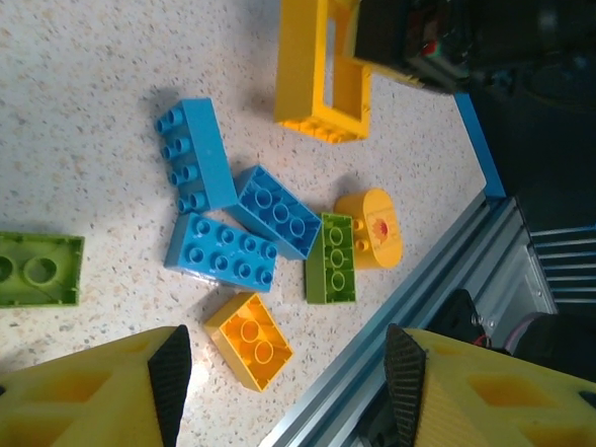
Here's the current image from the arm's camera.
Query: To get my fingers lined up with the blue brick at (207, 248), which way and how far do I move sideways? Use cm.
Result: Left 4.6 centimetres.
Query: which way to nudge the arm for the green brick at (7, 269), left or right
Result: Left.
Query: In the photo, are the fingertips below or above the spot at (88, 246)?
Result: Below.
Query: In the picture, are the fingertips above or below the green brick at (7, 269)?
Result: Below.
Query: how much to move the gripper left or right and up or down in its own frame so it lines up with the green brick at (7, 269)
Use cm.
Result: Left 11.9 centimetres / down 2.7 centimetres.
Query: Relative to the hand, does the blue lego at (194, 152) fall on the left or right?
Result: Left.
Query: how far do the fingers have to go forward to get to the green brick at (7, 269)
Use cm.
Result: 6.4 centimetres.
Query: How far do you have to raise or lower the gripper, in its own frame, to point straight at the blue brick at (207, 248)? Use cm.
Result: Down 5.1 centimetres.
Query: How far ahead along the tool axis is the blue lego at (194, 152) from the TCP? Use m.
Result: 0.136 metres.
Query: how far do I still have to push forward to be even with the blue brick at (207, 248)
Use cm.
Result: 11.9 centimetres.
